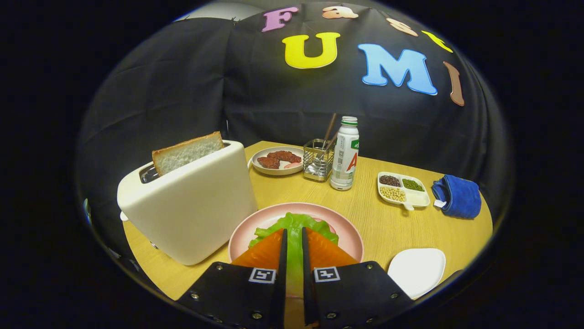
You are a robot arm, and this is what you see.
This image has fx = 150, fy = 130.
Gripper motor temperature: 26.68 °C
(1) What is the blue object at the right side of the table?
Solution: It looks like a folded or rolled blue cloth.
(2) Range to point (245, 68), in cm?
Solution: 67.6
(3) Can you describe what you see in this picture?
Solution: A gripper with orange fingers reaches over a wooden table holding a white toaster with bread, a pink plate of lettuce, a bottle and other food items, with colourful letters on a black curtain behind.
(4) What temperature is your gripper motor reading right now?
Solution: My gripper motor is reading 26.68 °C.
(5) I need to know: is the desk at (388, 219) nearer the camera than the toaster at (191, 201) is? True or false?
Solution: false
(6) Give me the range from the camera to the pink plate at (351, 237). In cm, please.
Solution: 22.0
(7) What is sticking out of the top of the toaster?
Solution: A slice of bread.
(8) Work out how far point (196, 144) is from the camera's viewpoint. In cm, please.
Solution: 16.8
